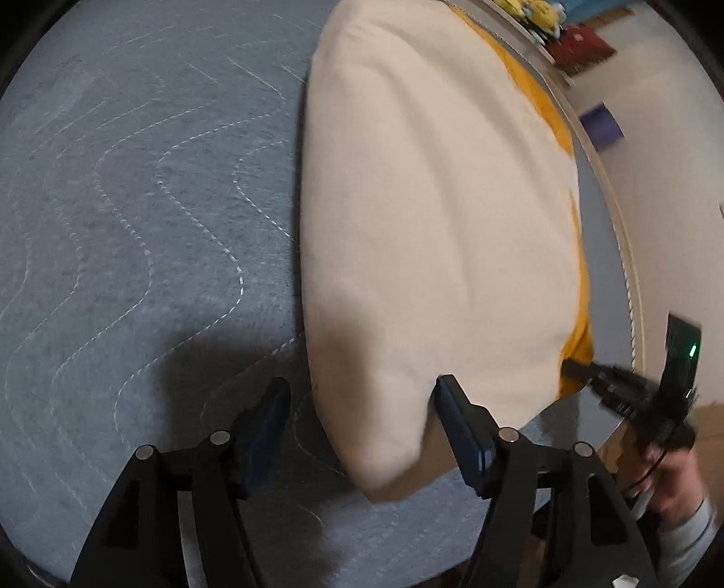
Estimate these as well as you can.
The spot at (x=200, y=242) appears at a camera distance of 13 centimeters.
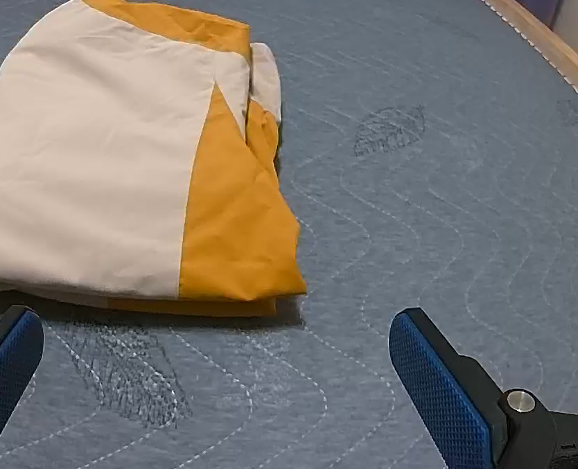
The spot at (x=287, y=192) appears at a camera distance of 42 centimeters.
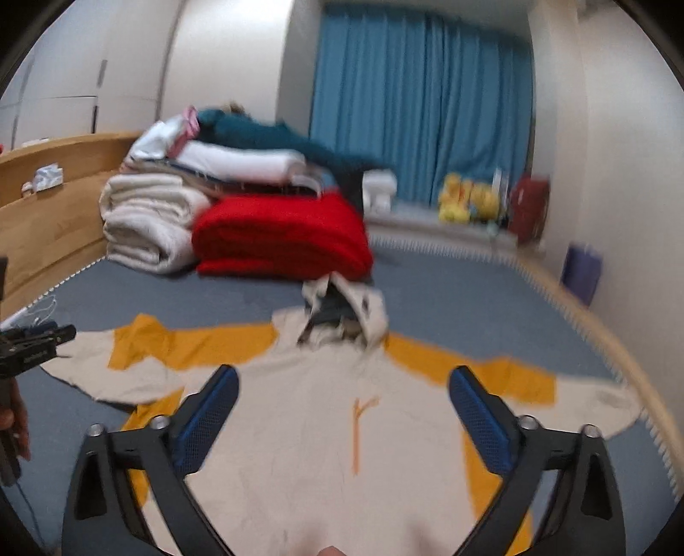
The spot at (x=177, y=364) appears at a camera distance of 42 centimeters.
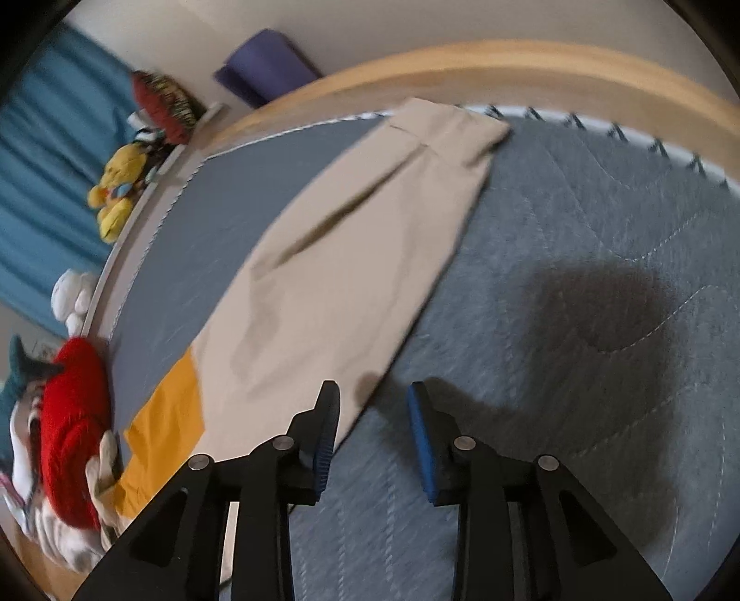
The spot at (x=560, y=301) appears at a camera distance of 11 centimeters.
